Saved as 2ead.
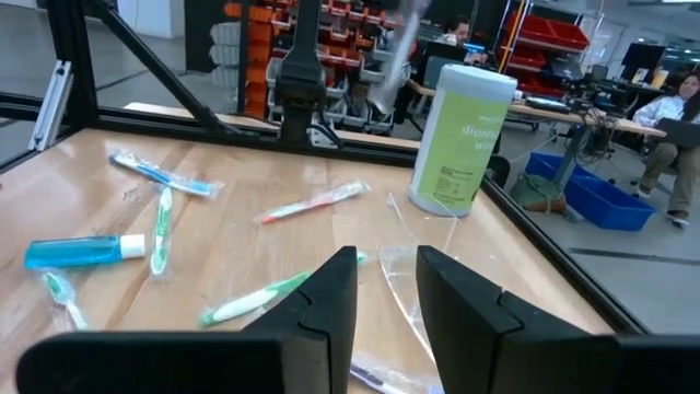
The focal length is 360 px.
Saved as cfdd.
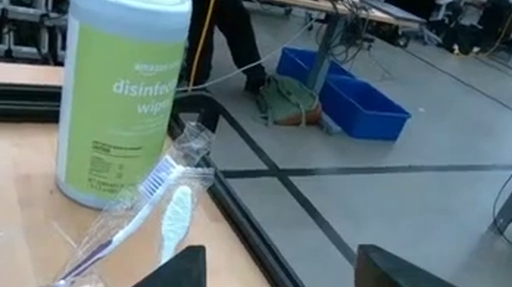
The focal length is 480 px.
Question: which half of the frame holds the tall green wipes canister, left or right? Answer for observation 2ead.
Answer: right

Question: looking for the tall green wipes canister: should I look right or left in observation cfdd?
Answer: left

